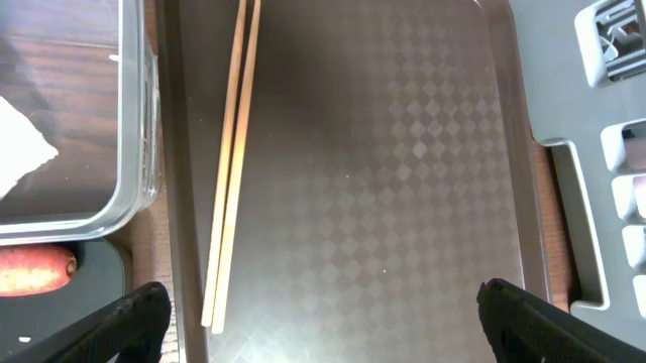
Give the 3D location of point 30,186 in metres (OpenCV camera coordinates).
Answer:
(-0.181, 0.003, 0.200)

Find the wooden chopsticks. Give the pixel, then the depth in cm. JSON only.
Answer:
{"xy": [230, 171], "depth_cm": 22.9}

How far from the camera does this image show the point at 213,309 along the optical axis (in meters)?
0.22

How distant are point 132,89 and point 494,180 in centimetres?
28.3

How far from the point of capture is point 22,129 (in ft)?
0.62

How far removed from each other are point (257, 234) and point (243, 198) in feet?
0.09

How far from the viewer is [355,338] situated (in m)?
0.25

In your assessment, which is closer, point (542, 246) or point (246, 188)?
point (246, 188)

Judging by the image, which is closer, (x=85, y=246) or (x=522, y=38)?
(x=85, y=246)

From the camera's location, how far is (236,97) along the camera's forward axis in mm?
237

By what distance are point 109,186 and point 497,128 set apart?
12.39 inches

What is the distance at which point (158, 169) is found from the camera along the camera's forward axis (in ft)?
0.71

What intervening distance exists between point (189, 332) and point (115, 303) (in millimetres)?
156

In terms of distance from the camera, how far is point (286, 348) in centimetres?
23.2

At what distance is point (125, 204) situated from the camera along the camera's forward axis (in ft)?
0.44

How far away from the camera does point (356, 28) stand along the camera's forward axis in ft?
0.88

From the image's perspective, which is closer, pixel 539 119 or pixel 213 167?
pixel 213 167

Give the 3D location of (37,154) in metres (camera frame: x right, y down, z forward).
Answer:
(-0.173, -0.016, 0.195)
